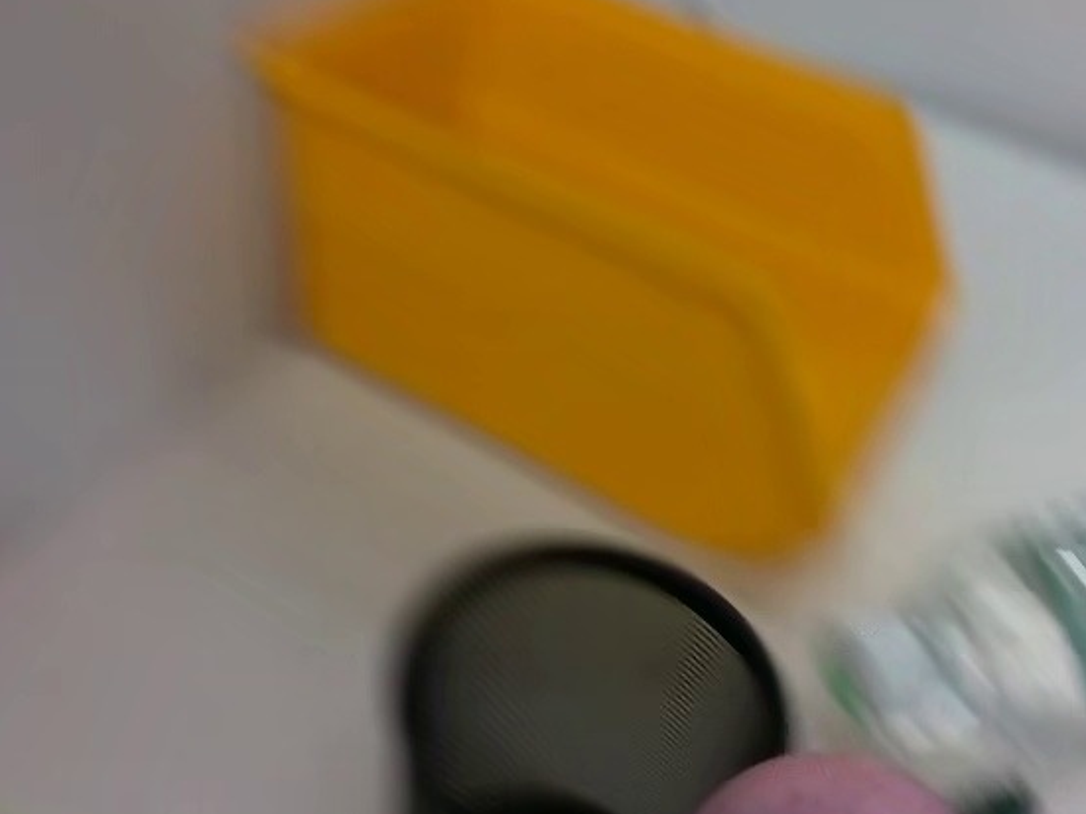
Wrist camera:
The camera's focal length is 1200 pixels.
### Measure the width of the trash can from the image. [metres] Tell me briefly.
Probably around 0.234 m.

### Give the depth of the pen holder relative to the camera. [metres] Tell me briefly.
Depth: 0.290 m.

### How far back from the lens is the trash can? [metres] Answer in a sentence.
That's 0.389 m.

